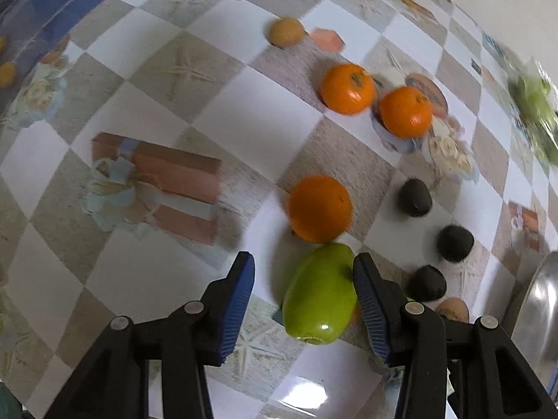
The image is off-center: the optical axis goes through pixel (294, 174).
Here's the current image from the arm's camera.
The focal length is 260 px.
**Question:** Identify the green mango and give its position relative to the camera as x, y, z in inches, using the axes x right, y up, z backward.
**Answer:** (0.4, -2.0, -4.6)

